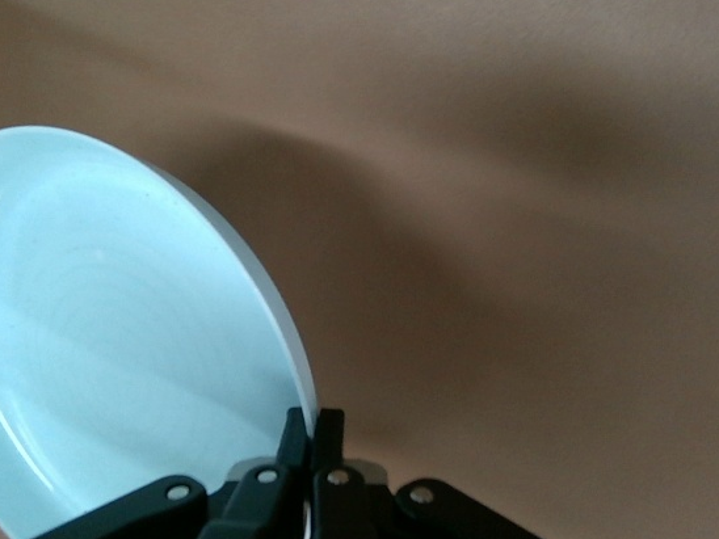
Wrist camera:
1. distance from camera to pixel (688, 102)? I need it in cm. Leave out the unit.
19.3
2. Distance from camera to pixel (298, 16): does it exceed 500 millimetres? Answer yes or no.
No.
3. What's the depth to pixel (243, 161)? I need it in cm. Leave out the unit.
26.3
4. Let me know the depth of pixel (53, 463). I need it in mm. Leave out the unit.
221
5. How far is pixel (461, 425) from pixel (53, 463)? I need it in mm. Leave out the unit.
202
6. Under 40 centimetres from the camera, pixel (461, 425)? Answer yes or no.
Yes.
